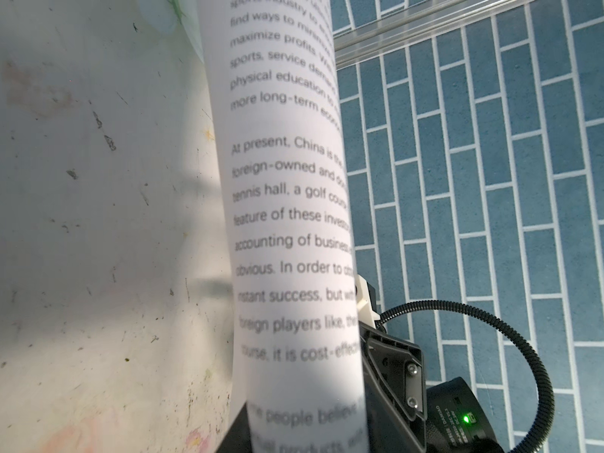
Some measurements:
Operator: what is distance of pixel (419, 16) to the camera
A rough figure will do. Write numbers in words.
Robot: four hundred seventeen millimetres
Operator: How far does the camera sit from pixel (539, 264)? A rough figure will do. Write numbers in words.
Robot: three hundred fifty-three millimetres
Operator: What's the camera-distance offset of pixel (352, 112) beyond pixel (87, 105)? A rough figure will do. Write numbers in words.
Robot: three hundred twelve millimetres
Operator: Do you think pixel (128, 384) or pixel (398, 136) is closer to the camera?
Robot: pixel (128, 384)
